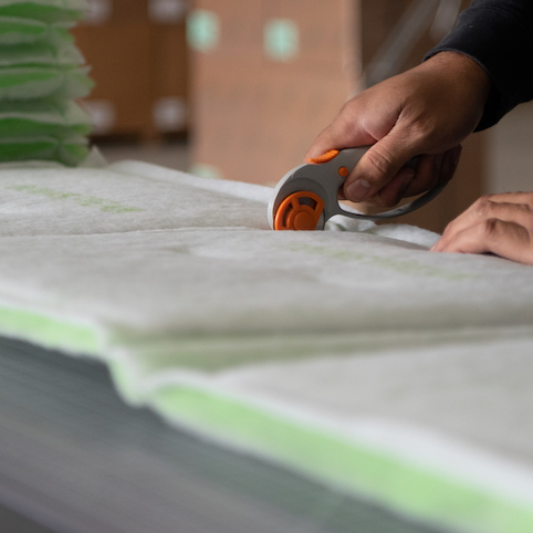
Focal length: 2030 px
the spot at pixel (419, 117) range from camera = 2.0 m
the spot at pixel (70, 135) distance from the rotary cutter at (322, 192) = 0.5 m
deeper object, the rotary cutter vs the spot at pixel (25, 85) = the spot at pixel (25, 85)
lens-to-spot at pixel (212, 504) distance = 1.2 m
the spot at pixel (25, 85)–the spot at pixel (212, 504) distance = 1.0 m
